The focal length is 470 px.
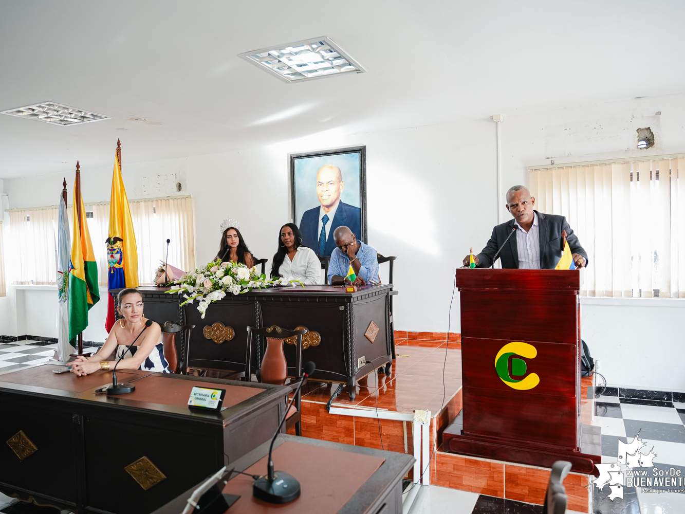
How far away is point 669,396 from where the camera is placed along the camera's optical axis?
465cm

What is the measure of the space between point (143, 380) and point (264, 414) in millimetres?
830

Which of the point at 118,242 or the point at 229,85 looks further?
the point at 118,242

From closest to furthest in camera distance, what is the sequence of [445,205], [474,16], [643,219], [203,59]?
[474,16] → [203,59] → [643,219] → [445,205]

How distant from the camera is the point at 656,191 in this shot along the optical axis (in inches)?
184

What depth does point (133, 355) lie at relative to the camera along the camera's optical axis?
121 inches

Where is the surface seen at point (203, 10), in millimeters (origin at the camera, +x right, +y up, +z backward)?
(-843, 1492, -2870)

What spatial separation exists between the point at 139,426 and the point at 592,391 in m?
3.52

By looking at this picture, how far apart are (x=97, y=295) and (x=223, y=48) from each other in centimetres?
355

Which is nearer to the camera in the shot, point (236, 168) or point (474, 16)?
point (474, 16)

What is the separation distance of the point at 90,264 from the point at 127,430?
12.4 ft

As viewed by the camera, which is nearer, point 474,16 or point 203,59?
point 474,16

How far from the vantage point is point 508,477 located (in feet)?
9.01

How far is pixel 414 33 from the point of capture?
10.7ft

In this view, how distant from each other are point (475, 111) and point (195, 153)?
418cm

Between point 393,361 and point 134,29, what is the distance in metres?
3.57

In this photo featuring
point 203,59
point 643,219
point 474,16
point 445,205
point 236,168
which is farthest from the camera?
point 236,168

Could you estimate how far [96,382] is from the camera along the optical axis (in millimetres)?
2731

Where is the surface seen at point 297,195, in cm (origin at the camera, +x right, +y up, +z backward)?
(-62, 85, -654)

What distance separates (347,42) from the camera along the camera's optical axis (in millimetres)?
3388

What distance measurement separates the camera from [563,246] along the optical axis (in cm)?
308

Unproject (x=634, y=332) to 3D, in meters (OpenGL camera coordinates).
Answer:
(2.99, -0.77, -4.80)

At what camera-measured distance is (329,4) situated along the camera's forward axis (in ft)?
9.30
